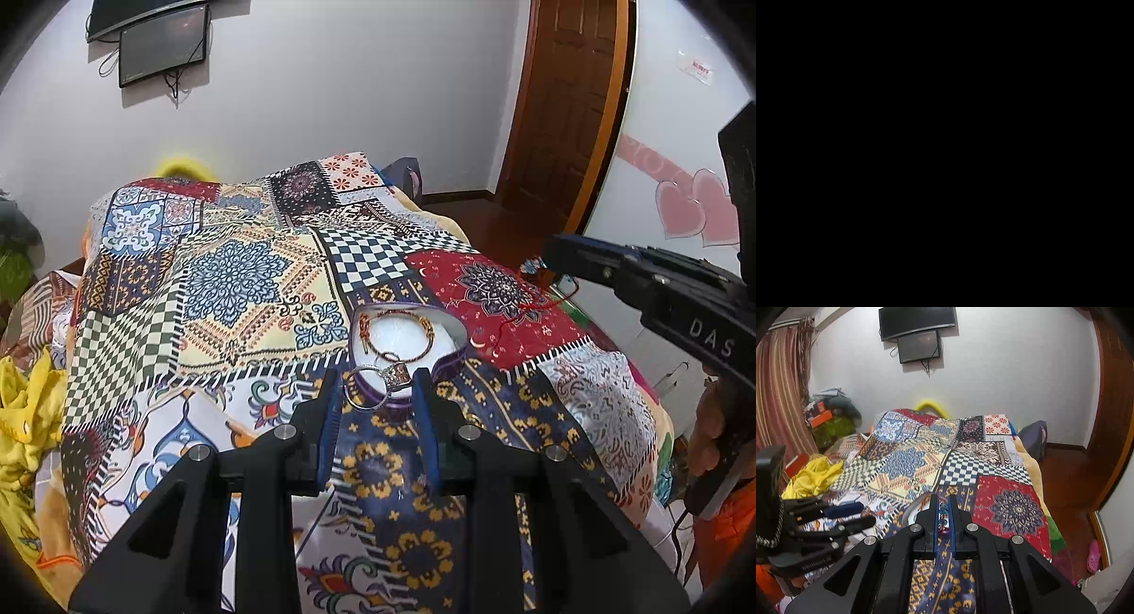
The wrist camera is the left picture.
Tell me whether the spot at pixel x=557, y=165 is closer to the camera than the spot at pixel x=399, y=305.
No.

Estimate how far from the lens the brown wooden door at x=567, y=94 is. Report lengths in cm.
Roughly 112.8 cm from the viewpoint.

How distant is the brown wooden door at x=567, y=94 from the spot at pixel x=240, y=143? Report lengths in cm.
185.8 cm or so.

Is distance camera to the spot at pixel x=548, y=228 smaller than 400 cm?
Yes.

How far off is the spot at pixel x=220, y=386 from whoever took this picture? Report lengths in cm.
Roughly 20.6 cm.

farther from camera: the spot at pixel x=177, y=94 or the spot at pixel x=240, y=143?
The spot at pixel x=240, y=143.

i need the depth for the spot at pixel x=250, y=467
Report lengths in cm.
It's roughly 6.1 cm from the lens.

